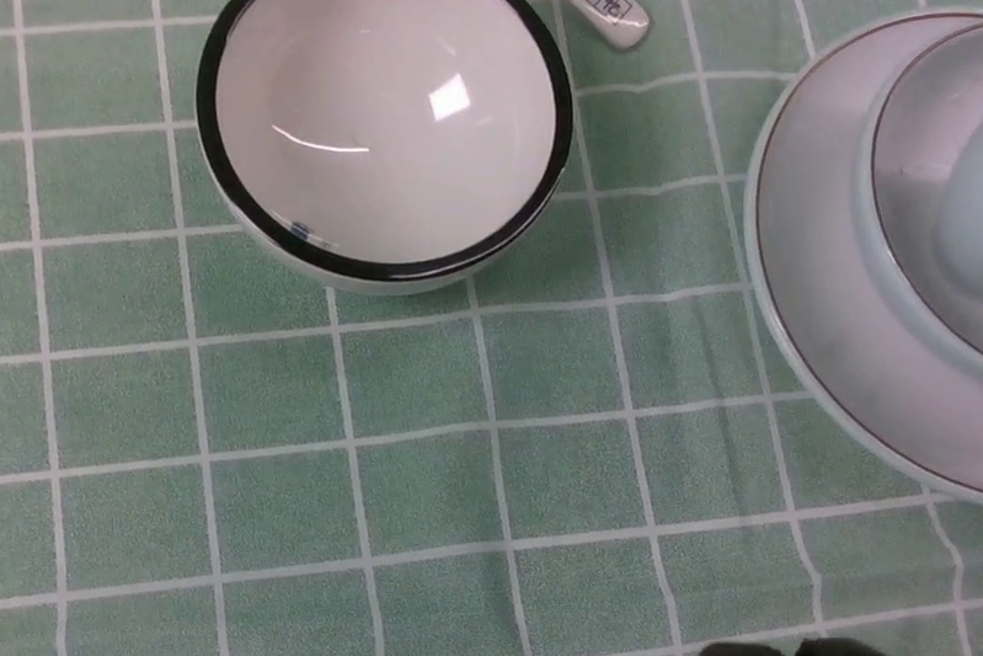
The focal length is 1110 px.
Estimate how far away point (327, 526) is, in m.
0.36
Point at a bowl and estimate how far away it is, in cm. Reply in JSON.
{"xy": [382, 94], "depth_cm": 36.3}
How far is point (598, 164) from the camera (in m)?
0.39
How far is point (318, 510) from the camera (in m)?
0.36
